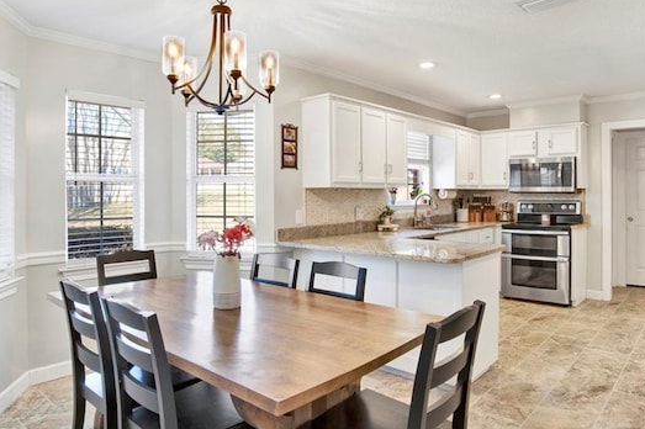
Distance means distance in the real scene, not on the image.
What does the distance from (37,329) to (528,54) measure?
4.41 metres

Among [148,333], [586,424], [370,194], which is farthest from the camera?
[370,194]

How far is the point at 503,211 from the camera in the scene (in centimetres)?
630

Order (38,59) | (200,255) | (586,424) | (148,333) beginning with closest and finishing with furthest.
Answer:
(148,333)
(586,424)
(38,59)
(200,255)

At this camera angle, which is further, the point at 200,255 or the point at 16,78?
the point at 200,255

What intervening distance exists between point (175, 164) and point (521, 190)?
4369mm

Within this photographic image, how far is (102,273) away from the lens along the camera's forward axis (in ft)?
8.87

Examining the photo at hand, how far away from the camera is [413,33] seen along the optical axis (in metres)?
3.30

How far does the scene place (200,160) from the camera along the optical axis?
3.91m

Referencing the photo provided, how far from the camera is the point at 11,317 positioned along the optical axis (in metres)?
3.00

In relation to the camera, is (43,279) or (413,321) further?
(43,279)

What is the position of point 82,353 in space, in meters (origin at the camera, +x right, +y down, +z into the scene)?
(-1.04, 0.60, 1.95)

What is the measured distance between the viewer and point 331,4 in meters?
2.73

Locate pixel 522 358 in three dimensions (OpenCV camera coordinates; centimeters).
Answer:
(160, 115, 367)

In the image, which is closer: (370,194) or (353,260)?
(353,260)

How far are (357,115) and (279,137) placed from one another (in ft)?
2.59

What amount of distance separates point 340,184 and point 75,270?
7.29 feet

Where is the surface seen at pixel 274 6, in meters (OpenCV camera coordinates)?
(-0.30, -1.30, 2.77)

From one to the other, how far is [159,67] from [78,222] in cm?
143

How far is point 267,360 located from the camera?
1.48 meters

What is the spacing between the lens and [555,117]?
562 centimetres

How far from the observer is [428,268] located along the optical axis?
3.13 m

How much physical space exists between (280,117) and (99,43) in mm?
1506
